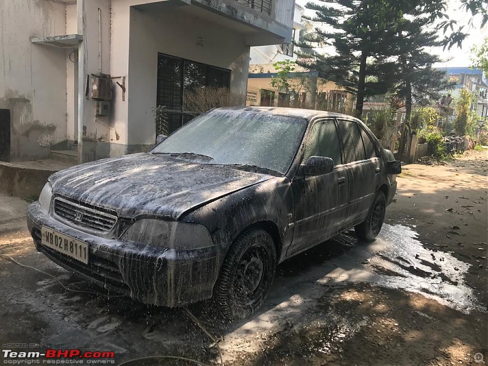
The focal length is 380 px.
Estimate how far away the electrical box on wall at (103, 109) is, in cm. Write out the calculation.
Endpoints: (102, 100), (102, 116)
Real span: about 31.2 cm
Span in pixels = 116 - 100 = 16 px
Depth = focal length * real span / span in pixels = 380 * 31.2 / 16 = 741.0 cm
